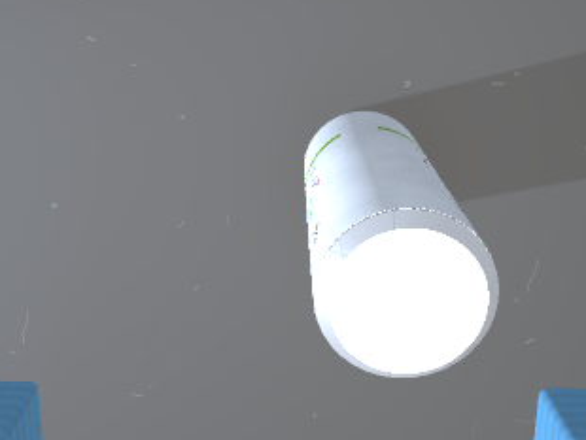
Operator: Is my end effector aligned on the can near (392, 252) inside 50 mm? (Y/N)
Robot: Y
Operator: Verify: TCP axis passes within 20 mm of pixel (246, 242). (Y/N)
Robot: N
Operator: Give the along-axis distance from the fingertip plane to the can near (392, 252). (in mm) No need to be exact. Tell me briefly.
Robot: The along-axis distance from the fingertips to the can near (392, 252) works out to 72 mm.
Operator: tcp to pixel (246, 242) along the approach axis, how far
(in mm) No need to be exact. Tell me briefly.
Robot: The gripper's remaining advance to be level with pixel (246, 242) is 207 mm.
